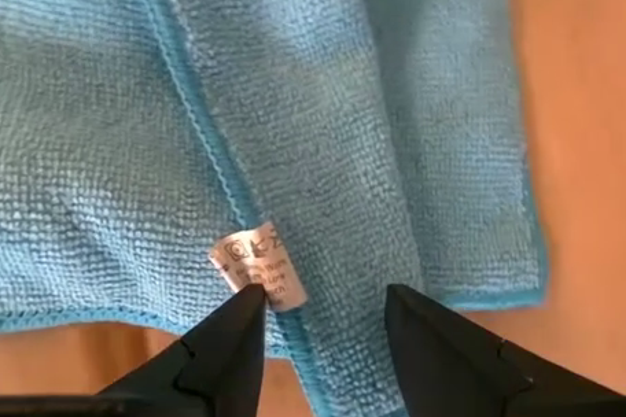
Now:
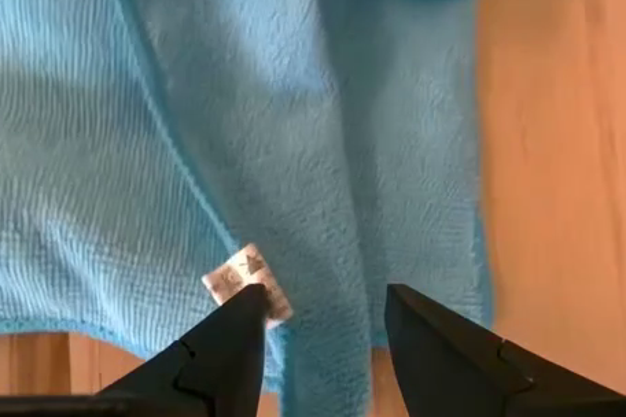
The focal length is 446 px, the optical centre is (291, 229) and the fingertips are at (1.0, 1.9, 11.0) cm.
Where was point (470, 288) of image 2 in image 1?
[523, 243]
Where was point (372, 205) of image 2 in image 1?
[416, 160]
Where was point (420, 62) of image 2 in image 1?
[454, 5]
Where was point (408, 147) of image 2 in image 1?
[448, 97]
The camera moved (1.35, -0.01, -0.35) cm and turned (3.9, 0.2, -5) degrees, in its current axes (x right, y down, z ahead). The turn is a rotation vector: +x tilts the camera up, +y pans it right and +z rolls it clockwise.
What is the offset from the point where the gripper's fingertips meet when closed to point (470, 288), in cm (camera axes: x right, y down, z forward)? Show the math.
In image 1: (523, 243)
Lens distortion: small
Without the rotation = (523, 243) rotated by (-3.9, -0.2, 5) degrees = (519, 294)
Disparity in x = 519 − 470 = 49 px
Pixels from centre = 519 − 291 = 228 px
Depth = (focal length × move right − pixels from centre × move ahead) / disparity = (446 × 1.35 − 228 × (-0.35)) / 49 = (602.1 − (-79.8)) / 49 = 681.9 / 49 = 13.9 cm
Right of the camera = (x − centre x) × depth / focal length = (470 − 291) × 13.9 / 446 = 5.6 cm
Down from the camera = (y − centre y) × depth / focal length = (288 − 229) × 13.9 / 446 = 1.8 cm
Offset = (right, down, depth) − fingertips = (5.6, 1.8, 13.9) − (1.0, 1.9, 11.0) = (4.6, -0.1, 2.9) cm
If I closed now, would that point be between the fingertips? no
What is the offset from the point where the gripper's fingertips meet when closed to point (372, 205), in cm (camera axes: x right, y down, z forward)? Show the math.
In image 1: (416, 160)
Lens distortion: small
Without the rotation = (416, 160) rotated by (-3.9, -0.2, 5) degrees = (418, 202)
Disparity in x = 418 − 372 = 46 px
Pixels from centre = 418 − 291 = 127 px
Depth = (focal length × move right − pixels from centre × move ahead) / disparity = (446 × 1.35 − 127 × (-0.35)) / 46 = (602.1 − (-44.45)) / 46 = 646.55 / 46 = 14.1 cm
Right of the camera = (x − centre x) × depth / focal length = (372 − 291) × 14.1 / 446 = 2.6 cm
Down from the camera = (y − centre y) × depth / focal length = (205 − 229) × 14.1 / 446 = -0.8 cm
Offset = (right, down, depth) − fingertips = (2.6, -0.8, 14.1) − (1.0, 1.9, 11.0) = (1.6, -2.7, 3.1) cm
If I closed now, would that point be between the fingertips? no
